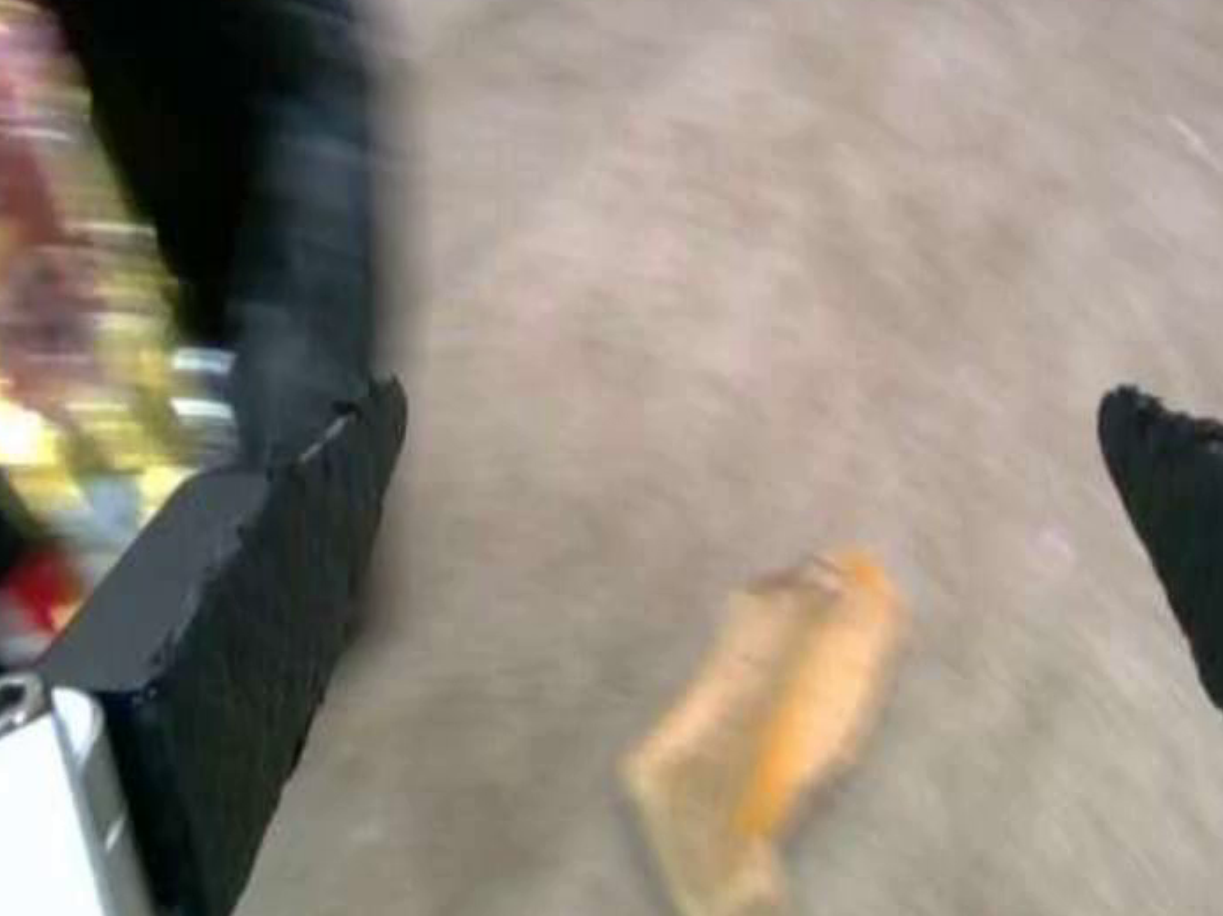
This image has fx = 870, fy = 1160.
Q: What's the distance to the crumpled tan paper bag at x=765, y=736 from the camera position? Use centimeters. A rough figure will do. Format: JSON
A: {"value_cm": 45}
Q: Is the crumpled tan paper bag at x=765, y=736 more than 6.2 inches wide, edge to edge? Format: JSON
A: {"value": false}
